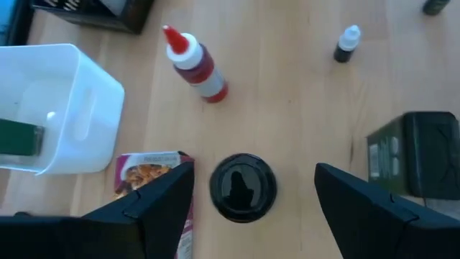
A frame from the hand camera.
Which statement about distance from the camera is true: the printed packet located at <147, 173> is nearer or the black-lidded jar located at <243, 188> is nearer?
The black-lidded jar is nearer.
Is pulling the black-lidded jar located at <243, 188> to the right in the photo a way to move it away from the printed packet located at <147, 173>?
Yes.
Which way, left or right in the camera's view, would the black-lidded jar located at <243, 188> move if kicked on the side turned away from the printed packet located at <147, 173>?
Left.
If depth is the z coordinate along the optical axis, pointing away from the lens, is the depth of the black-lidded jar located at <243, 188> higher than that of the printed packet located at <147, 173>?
No.
